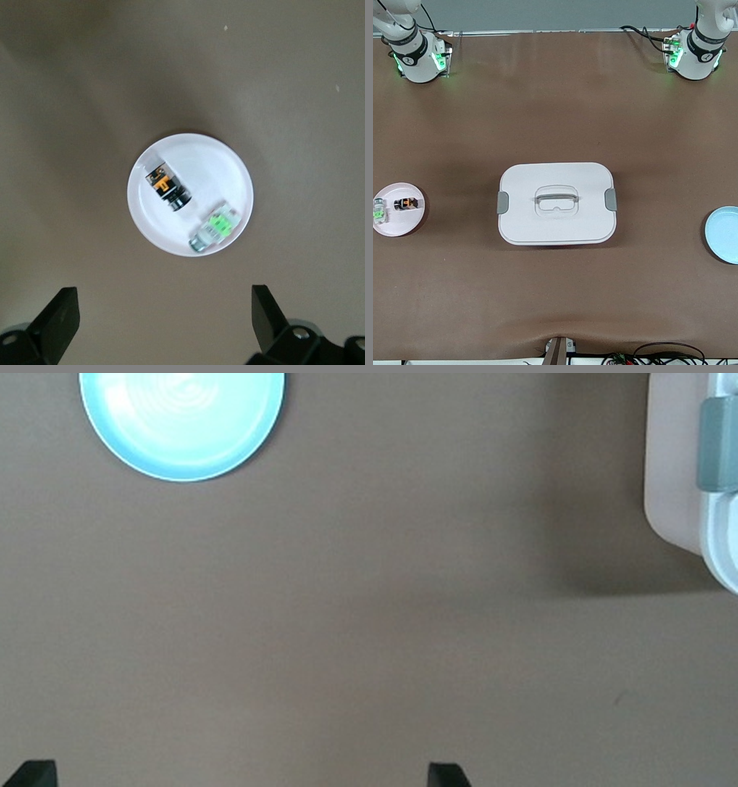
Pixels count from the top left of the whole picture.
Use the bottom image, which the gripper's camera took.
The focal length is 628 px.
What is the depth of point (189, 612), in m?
0.624
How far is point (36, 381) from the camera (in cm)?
58.5
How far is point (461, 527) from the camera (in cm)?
59.6
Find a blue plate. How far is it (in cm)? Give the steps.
Location: (183, 376)
Edges: (80, 375), (284, 375)
Apparent size = 284 - 80 = 204 px
Real size ≈ 18.6 cm
Distance = focal length × real size / apparent size = 628 × 18.6 / 204 = 57.3 cm
